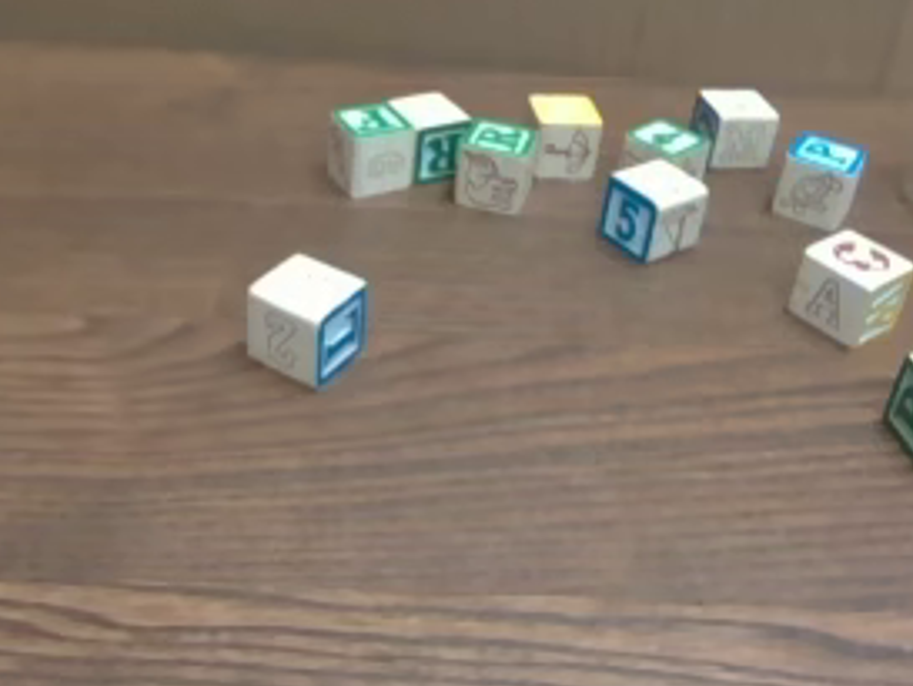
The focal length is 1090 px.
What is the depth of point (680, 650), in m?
0.291
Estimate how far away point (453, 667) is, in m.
0.282
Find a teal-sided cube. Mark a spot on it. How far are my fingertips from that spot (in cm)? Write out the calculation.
Where the fingertips would meet: pixel (373, 584), depth ≈ 9.5 cm
Teal-sided cube: pixel (436, 118), depth ≈ 48.9 cm
Ahead = object depth - fingertip depth = 48.9 - 9.5 = 39.4 cm
Right of the fingertips ≈ 2.4 cm
Down from the fingertips ≈ -7.0 cm
Straight-line distance = √(ahead² + right² + down²) = √(39.4² + 2.4² + (-7.0)²) = 40.1 cm
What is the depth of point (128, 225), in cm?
45.6
